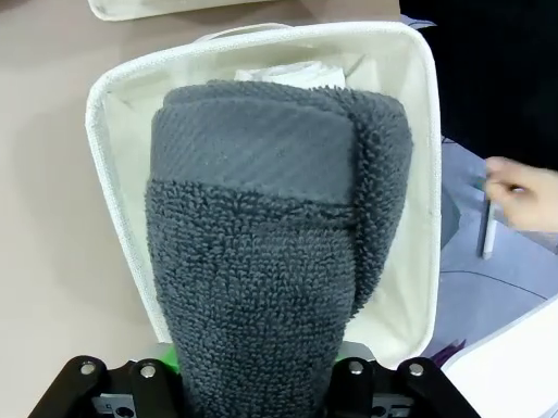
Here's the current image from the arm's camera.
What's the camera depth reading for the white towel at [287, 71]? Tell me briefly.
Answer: 27.6 centimetres from the camera.
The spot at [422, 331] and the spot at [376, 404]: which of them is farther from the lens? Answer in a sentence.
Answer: The spot at [422, 331] is more distant.
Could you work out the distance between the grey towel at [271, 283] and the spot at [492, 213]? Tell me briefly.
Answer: Straight line: 183.3 centimetres.
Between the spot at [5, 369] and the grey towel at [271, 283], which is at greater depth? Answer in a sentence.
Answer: The spot at [5, 369] is farther.
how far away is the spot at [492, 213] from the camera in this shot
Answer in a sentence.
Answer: It's 163.2 centimetres away.
